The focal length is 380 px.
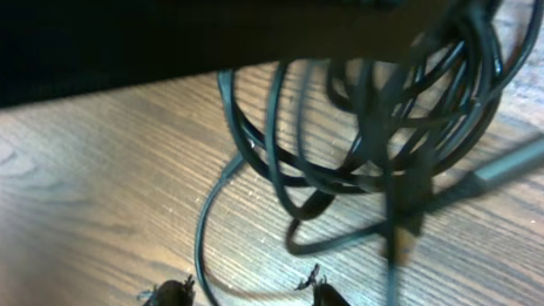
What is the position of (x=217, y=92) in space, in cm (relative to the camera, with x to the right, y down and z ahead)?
(-3.3, -3.7, 22.9)

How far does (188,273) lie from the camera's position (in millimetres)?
254

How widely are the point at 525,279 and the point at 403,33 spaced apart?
15.6 cm

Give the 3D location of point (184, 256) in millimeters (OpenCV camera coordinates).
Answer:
(-59, 70, 253)

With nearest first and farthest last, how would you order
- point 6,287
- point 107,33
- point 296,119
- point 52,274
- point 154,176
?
1. point 107,33
2. point 296,119
3. point 154,176
4. point 52,274
5. point 6,287

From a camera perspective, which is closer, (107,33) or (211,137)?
(107,33)

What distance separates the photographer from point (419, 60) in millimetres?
178

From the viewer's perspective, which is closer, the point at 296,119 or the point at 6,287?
the point at 296,119

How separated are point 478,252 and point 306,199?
87 millimetres

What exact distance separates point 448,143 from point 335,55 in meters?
0.133

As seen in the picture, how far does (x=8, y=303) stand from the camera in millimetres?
347

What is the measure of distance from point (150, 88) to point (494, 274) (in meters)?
0.220

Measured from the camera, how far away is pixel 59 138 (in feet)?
0.955

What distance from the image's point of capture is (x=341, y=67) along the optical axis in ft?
0.640

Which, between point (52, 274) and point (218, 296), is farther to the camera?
point (52, 274)

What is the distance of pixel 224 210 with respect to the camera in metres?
0.236

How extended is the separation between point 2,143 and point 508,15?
375 mm

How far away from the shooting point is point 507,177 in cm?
17.3

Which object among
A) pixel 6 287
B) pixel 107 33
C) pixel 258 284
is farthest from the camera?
pixel 6 287

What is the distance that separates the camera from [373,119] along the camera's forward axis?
18.6cm

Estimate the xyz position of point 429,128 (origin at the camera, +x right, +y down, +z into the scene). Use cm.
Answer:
(7.3, -1.1, 17.9)

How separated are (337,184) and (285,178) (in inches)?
1.18

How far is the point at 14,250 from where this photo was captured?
33.3 cm
